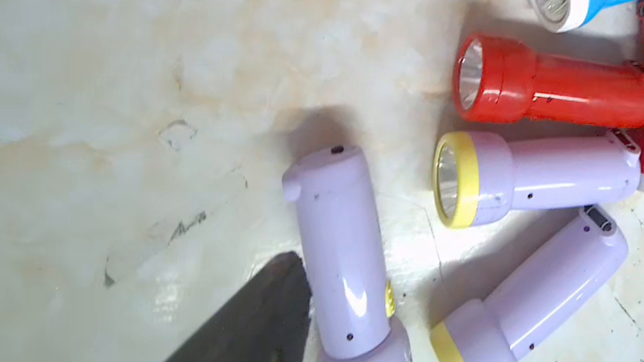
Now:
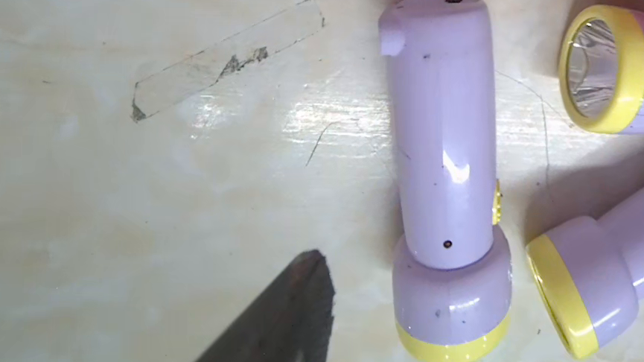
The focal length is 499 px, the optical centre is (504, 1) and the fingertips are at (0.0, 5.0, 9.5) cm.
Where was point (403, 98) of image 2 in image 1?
[305, 230]
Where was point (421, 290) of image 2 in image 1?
out of view
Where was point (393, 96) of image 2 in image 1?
[301, 230]
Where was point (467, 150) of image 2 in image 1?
[359, 261]
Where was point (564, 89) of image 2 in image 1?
[437, 199]
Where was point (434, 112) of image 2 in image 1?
[328, 236]
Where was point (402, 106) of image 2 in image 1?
[306, 236]
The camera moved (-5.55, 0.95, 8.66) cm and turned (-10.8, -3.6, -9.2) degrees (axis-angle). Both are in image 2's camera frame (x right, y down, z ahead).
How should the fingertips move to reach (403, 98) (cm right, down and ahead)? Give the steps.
Same point in image 1: (305, 230)
Lens distortion: small
With the camera's turn undone = (305, 230) rotated by (10.8, 3.6, 9.2) degrees = (327, 92)
Disparity in x = 327 − 403 = -76 px
Pixels from centre = 327 − 504 = -177 px
Depth = (focal length × move right − pixels from centre × move ahead) / disparity = (499 × (-5.55) − (-177) × 8.66) / (-76) = (-2769.45 − (-1532.82)) / (-76) = -1236.63 / (-76) = 16.3 cm
Right of the camera ≈ -3.3 cm
Down from the camera ≈ 3.0 cm
Offset = (right, down, depth) − fingertips = (-3.3, 3.0, 16.3) − (0.0, 5.0, 9.5) = (-3.3, -2.0, 6.8) cm
If I closed now, would that point be between the fingertips? no
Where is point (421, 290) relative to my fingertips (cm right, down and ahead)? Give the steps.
Same point in image 1: out of view, so can't triangulate
Depth ≈ 17.7 cm
Right of the camera ≈ -2.9 cm
Down from the camera ≈ 9.6 cm
Offset = (right, down, depth) − fingertips = (-2.9, 9.6, 17.7) − (0.0, 5.0, 9.5) = (-2.9, 4.6, 8.2) cm
If I closed now, would that point be between the fingertips? no
